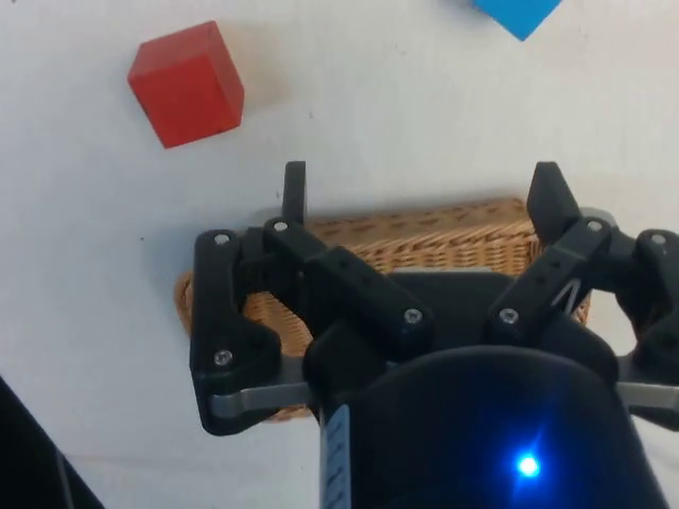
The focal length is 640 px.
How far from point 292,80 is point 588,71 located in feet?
0.640

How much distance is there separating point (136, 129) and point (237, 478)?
44.3 centimetres

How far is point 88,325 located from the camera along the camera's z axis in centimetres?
56.1

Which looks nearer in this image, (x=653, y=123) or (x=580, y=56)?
(x=580, y=56)

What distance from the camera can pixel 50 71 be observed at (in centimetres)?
41.2

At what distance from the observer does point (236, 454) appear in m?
0.701

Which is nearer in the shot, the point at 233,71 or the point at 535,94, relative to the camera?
the point at 233,71

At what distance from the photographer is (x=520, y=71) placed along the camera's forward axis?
42.7 cm

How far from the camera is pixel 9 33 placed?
0.396 metres

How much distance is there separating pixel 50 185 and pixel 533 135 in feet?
1.137

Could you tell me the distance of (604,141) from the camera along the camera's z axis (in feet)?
1.526

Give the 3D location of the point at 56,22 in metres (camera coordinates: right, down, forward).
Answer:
(-0.172, -0.147, 0.393)

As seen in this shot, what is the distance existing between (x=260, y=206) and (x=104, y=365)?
234 mm

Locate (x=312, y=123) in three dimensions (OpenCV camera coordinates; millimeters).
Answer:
(-20, -98, 444)

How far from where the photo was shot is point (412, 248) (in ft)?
1.435

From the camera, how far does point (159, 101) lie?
37.5 centimetres

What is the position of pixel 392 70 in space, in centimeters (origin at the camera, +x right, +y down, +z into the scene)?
(3.3, -12.8, 42.2)

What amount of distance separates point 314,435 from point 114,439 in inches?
8.14

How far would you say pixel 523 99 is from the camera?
44.0cm

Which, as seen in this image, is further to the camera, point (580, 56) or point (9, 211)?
point (9, 211)

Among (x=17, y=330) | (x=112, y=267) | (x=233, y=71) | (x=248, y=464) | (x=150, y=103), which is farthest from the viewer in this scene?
(x=248, y=464)

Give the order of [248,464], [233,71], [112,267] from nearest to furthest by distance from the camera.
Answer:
[233,71], [112,267], [248,464]

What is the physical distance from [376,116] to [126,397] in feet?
1.228
